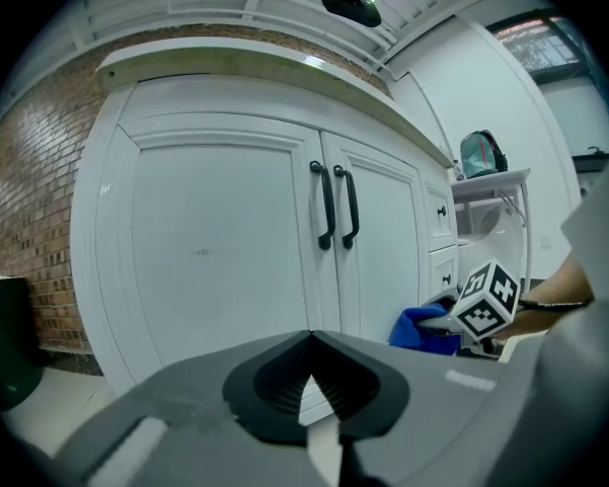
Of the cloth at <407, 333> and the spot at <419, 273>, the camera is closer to the cloth at <407, 333>.
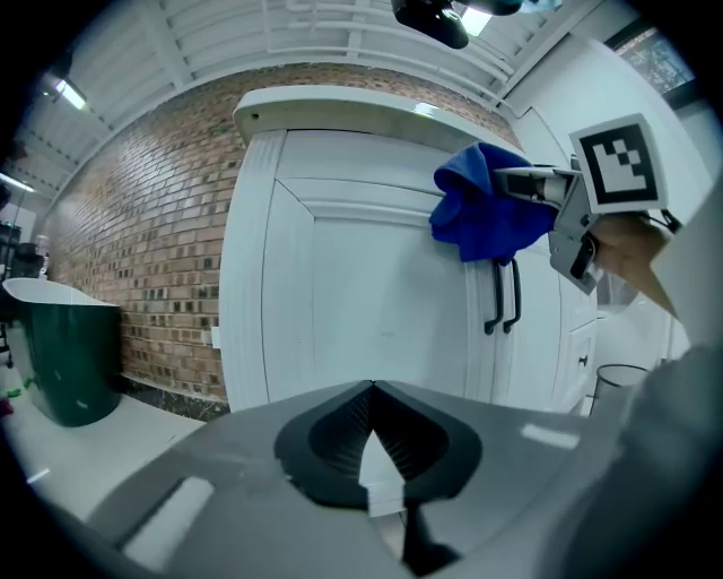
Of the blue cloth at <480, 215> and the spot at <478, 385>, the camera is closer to the blue cloth at <480, 215>.
